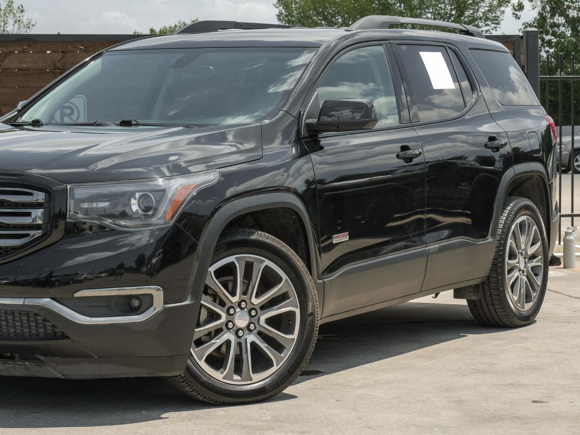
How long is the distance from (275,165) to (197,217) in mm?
623

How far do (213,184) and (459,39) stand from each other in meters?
3.00

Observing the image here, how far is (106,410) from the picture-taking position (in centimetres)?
470

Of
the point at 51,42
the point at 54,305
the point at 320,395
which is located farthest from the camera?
the point at 51,42

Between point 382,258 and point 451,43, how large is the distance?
1901mm

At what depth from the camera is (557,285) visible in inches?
352

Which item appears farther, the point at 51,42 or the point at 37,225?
the point at 51,42

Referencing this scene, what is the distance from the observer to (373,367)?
18.7ft

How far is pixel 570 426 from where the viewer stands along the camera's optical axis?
14.6 feet

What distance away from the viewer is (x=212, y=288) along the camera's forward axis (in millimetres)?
4594

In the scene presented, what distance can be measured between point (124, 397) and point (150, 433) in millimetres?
694

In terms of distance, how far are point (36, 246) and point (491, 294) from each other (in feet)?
11.4

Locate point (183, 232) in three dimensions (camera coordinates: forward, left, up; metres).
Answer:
(4.34, 0.46, -0.06)

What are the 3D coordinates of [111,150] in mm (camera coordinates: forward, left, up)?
(4469, 799, 298)

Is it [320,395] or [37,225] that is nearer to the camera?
[37,225]

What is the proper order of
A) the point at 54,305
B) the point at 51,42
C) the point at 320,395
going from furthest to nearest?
the point at 51,42
the point at 320,395
the point at 54,305

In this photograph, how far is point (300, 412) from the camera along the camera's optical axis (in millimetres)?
4671

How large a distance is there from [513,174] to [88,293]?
348 cm

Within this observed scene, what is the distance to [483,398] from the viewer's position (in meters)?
4.96

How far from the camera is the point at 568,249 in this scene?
9967 millimetres

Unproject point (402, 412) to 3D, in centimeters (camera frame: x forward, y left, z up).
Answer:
(467, -53, -91)

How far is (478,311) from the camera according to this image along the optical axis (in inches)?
272
